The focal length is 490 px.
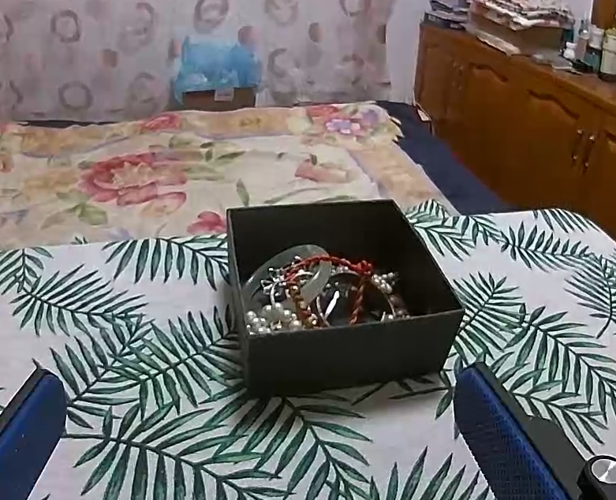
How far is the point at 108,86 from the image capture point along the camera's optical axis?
1909 millimetres

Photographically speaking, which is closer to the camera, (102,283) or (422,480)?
(422,480)

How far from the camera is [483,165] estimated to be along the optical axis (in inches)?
74.34

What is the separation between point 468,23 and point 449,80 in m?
0.282

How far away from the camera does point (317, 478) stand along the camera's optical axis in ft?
0.789

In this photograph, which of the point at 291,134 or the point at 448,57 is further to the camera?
the point at 448,57

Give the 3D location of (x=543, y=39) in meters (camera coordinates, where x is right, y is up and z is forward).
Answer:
(0.909, 0.779, 1.564)

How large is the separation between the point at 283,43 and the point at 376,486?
207.2cm

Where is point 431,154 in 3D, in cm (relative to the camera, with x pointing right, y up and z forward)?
(35.2, 26.4, 132.4)

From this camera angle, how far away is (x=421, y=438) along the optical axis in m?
0.264

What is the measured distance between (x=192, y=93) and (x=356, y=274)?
178.2 centimetres

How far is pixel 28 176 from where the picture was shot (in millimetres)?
1077

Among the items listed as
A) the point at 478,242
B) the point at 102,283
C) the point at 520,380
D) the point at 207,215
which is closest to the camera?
the point at 520,380

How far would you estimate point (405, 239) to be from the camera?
1.142ft

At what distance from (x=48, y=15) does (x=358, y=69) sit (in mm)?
1413

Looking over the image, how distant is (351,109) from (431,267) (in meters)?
1.299

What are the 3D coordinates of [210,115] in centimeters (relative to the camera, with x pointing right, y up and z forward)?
(-29.4, 40.9, 141.7)

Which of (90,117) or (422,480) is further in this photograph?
(90,117)

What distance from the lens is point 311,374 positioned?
0.273m

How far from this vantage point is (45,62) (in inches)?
69.11

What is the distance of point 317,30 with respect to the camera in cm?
201.7

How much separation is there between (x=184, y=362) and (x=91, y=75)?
1.958m

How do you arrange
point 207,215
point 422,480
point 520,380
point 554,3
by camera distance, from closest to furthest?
point 422,480
point 520,380
point 207,215
point 554,3
